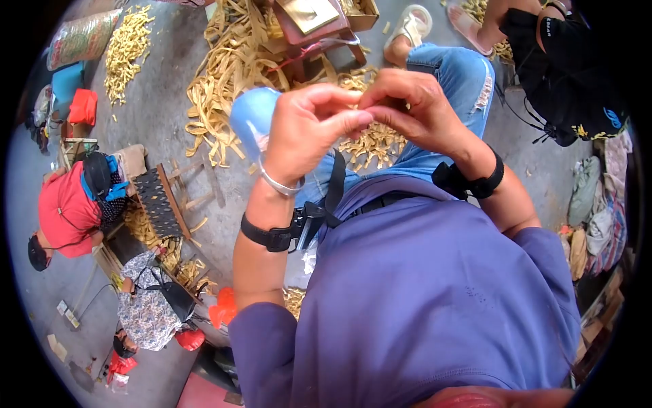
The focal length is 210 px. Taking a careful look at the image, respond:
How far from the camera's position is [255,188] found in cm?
21.4

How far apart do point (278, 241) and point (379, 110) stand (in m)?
0.186

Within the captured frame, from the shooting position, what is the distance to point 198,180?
37.38 inches

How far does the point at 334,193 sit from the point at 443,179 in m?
0.193

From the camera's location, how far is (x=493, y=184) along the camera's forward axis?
0.195 metres

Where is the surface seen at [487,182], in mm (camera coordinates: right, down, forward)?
(201, -21, 197)

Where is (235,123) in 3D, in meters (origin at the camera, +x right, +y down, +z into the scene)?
(-0.150, -0.133, 0.319)

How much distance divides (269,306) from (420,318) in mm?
182

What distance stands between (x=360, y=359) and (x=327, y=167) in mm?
336

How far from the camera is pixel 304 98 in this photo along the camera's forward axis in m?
0.174

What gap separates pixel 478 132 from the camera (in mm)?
297

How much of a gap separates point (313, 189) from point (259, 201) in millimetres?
180

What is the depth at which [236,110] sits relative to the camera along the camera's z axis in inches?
12.20

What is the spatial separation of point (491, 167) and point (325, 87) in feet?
0.686

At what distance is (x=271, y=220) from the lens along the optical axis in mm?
227

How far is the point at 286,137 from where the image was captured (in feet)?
0.590

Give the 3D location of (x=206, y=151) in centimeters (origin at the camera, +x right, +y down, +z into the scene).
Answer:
(-55.9, -23.3, 86.2)

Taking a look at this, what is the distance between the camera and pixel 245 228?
23.9 centimetres
